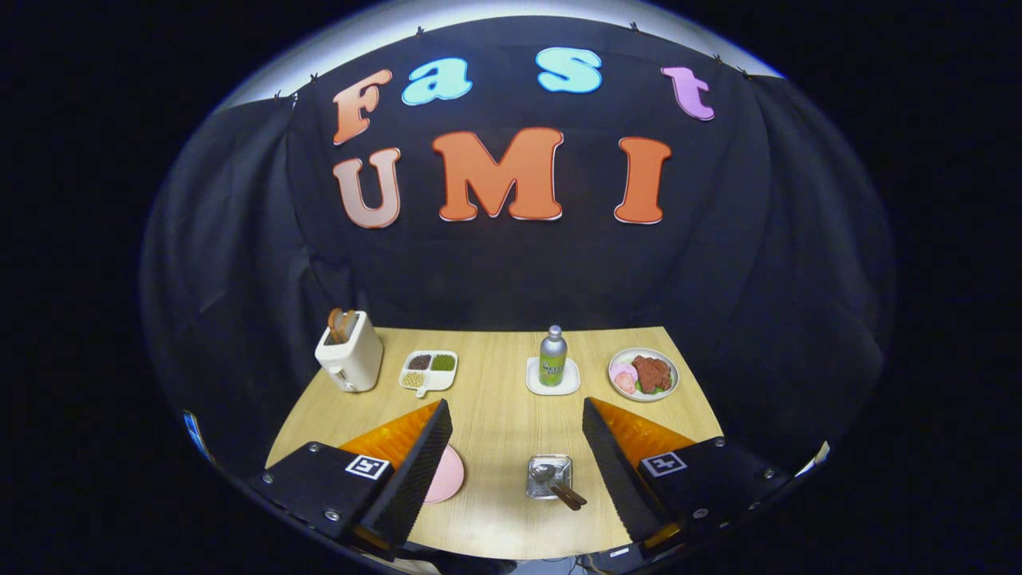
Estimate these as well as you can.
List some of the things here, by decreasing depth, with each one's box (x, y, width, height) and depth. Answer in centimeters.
- orange letter: [333, 148, 67, 80], 65.0 cm
- white divided dish: [398, 350, 60, 49], 62.3 cm
- orange letter: [433, 128, 131, 93], 61.8 cm
- white divided dish: [526, 357, 54, 38], 61.0 cm
- brown meat: [632, 356, 39, 38], 57.0 cm
- orange letter: [614, 137, 57, 87], 56.7 cm
- green silver bottle: [539, 325, 29, 62], 53.7 cm
- pink plate: [424, 445, 41, 59], 38.2 cm

